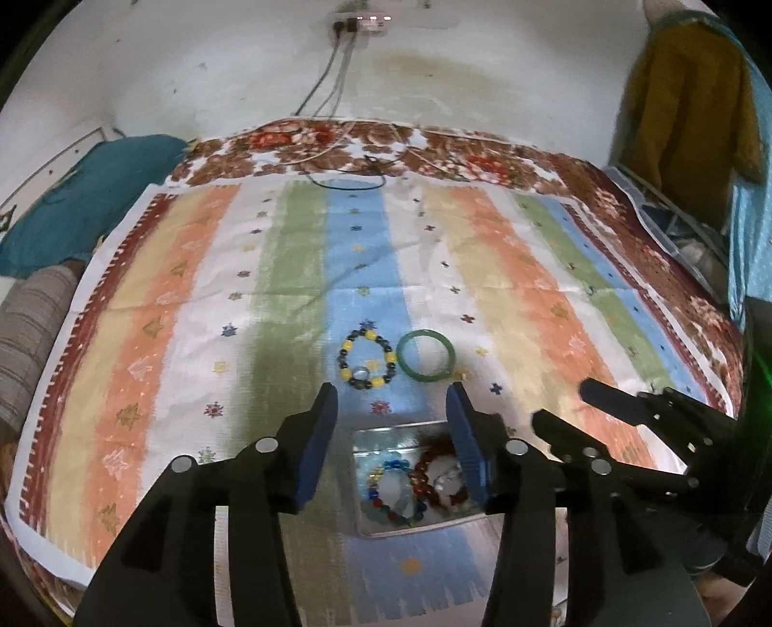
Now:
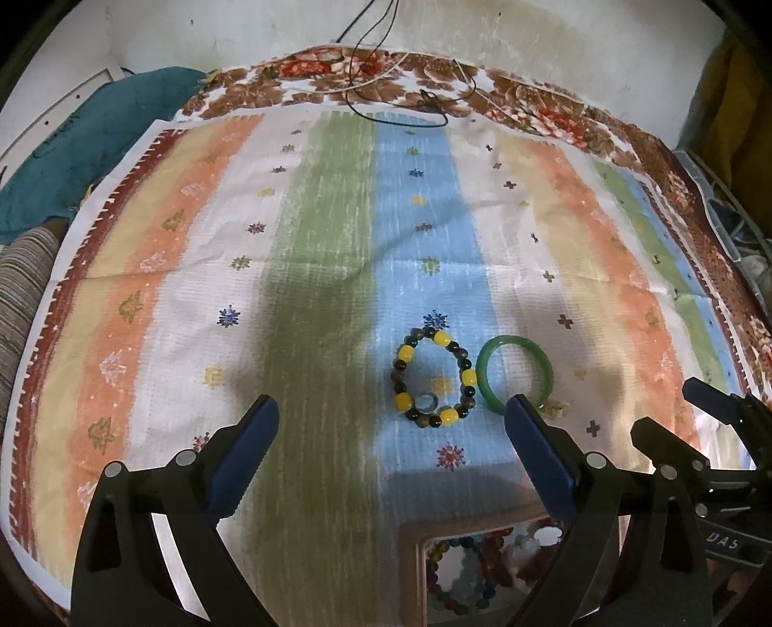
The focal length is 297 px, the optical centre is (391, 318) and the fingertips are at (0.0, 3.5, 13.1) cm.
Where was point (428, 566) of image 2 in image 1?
[369, 483]
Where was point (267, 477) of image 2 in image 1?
[256, 425]
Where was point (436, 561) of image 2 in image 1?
[376, 480]
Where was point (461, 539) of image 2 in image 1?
[392, 462]
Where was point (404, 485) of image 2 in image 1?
[349, 426]
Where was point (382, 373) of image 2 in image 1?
[332, 358]
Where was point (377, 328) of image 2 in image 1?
[328, 332]
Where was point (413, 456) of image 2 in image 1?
[354, 408]
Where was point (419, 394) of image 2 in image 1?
[357, 370]
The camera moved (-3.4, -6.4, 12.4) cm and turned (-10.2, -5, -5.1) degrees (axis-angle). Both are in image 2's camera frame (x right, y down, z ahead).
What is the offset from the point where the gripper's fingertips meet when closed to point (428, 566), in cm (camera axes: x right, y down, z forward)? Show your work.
Match in image 1: (369, 483)
Lens distortion: too large to triangulate
Estimated depth ≈ 15.2 cm
Right of the camera ≈ 2.6 cm
Down from the camera ≈ 17.3 cm
From the fingertips = (right, down, depth) - fingertips = (2.6, 17.3, 15.2) - (0.0, 3.5, 13.1) = (2.6, 13.8, 2.1) cm
Is that point where the fingertips would close? no
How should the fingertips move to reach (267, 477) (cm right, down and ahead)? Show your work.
Match in image 1: (256, 425)
Lens distortion: too large to triangulate
Estimated depth ≈ 17.4 cm
Right of the camera ≈ -8.7 cm
Down from the camera ≈ 11.2 cm
From the fingertips = (right, down, depth) - fingertips = (-8.7, 11.2, 17.4) - (0.0, 3.5, 13.1) = (-8.7, 7.7, 4.3) cm
Is that point where the fingertips would close? no
